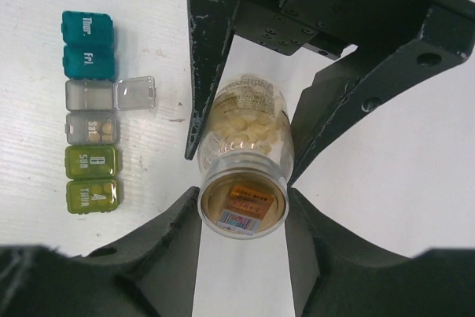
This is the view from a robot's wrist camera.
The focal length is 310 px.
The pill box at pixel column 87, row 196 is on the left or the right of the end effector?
left
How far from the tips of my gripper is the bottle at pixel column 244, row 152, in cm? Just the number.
2.5
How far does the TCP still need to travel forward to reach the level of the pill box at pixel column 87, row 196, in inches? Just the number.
2.3
